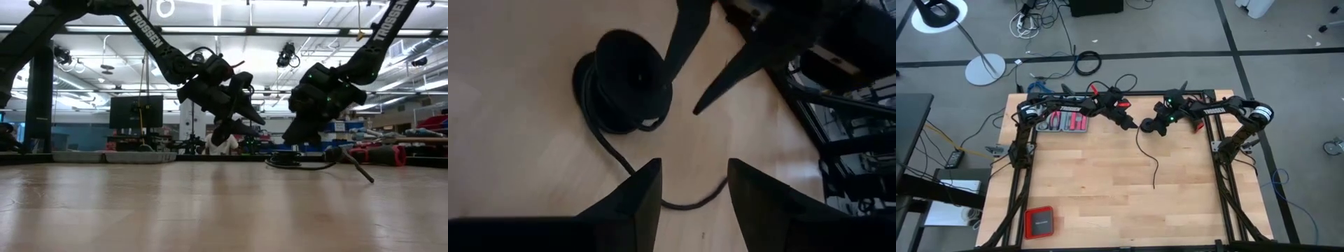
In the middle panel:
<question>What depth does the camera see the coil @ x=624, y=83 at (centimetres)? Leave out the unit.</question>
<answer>15.4</answer>
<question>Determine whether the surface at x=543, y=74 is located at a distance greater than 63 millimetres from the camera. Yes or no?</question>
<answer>Yes</answer>
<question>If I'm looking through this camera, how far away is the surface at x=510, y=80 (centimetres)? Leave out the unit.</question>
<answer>13.0</answer>
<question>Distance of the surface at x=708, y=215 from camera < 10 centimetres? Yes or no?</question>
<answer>No</answer>
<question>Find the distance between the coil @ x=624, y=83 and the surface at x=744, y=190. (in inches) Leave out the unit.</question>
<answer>4.2</answer>
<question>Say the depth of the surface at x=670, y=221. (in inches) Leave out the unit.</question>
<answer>7.4</answer>
